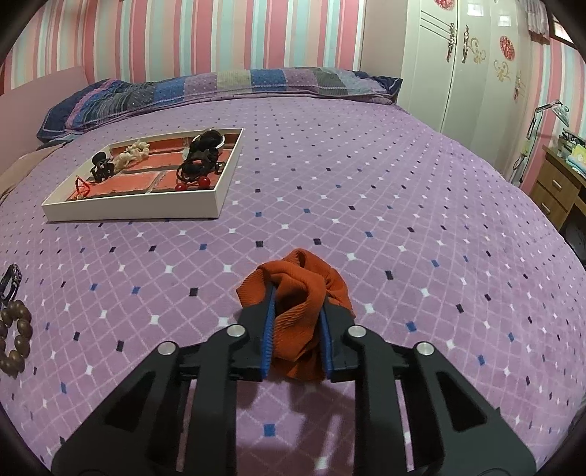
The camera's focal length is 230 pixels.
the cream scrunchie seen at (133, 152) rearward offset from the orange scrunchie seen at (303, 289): 222 millimetres
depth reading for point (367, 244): 205 millimetres
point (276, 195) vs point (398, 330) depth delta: 133 millimetres
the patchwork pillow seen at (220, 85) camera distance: 854 millimetres
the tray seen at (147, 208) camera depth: 215 millimetres
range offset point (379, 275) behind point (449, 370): 127 millimetres
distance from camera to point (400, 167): 360 millimetres
